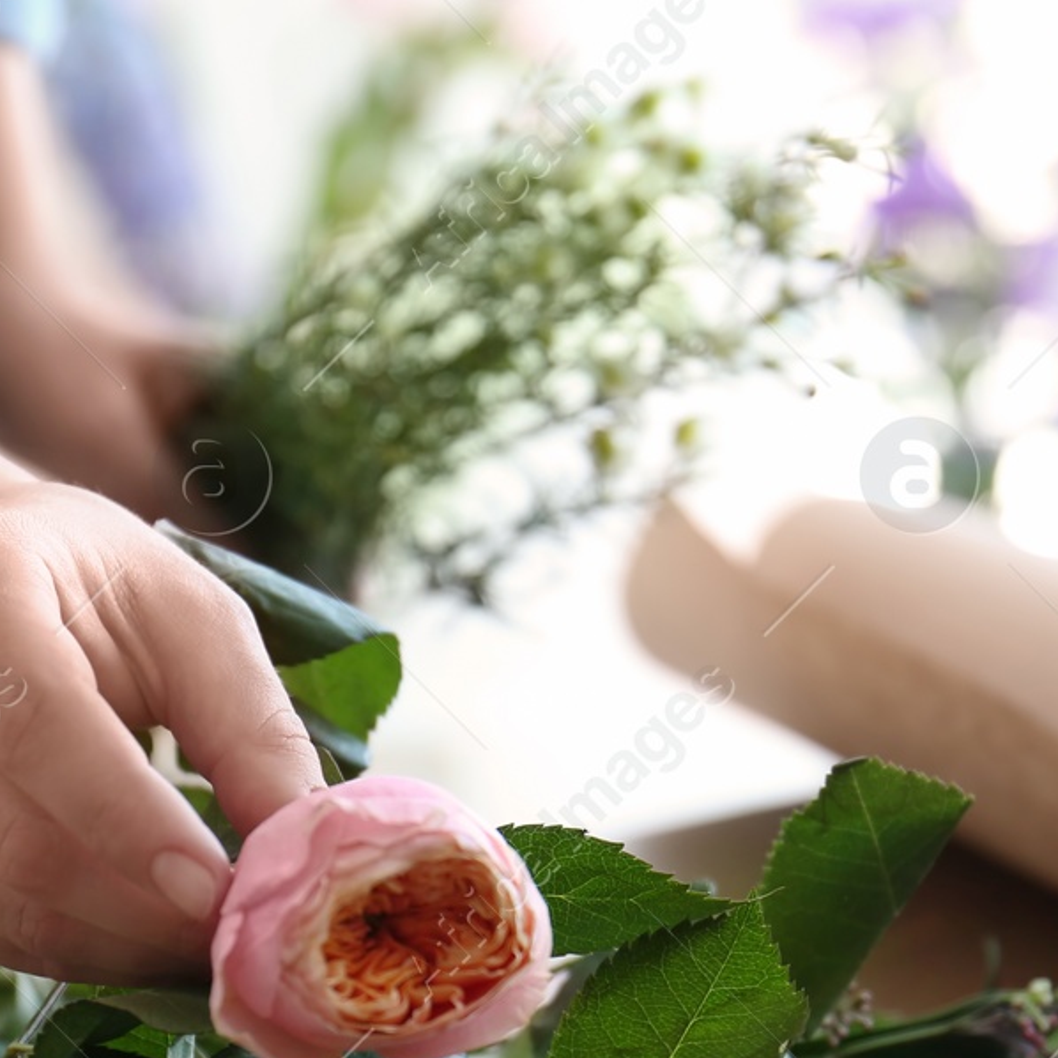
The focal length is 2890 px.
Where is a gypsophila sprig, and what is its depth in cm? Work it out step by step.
Position in the image: (517, 345)
Edges: (211, 515), (857, 154)
Apparent span = sqrt((857 - 211)^2 + (515 - 154)^2) = 740 px
Real span: about 25.2 cm
Distance = focal length * real span / apparent span = 2890 * 25.2 / 740 = 98.4 cm
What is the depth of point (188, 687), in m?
0.573
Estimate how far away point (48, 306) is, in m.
1.052
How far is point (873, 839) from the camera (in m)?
0.668
